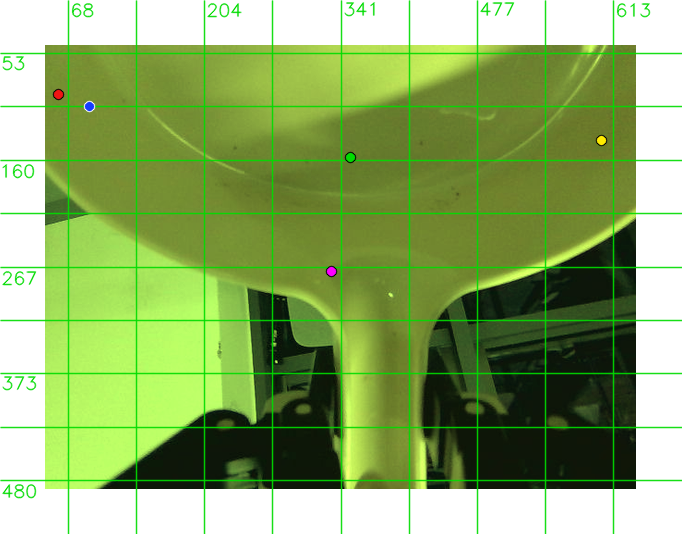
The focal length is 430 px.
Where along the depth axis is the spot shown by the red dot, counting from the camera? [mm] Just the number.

133

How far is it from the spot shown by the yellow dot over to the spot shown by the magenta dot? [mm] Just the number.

111

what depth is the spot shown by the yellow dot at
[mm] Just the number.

159

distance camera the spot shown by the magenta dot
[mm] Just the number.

153

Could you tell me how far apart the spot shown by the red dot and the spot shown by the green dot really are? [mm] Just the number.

104

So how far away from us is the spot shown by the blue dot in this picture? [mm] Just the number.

144

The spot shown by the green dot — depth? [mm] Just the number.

183

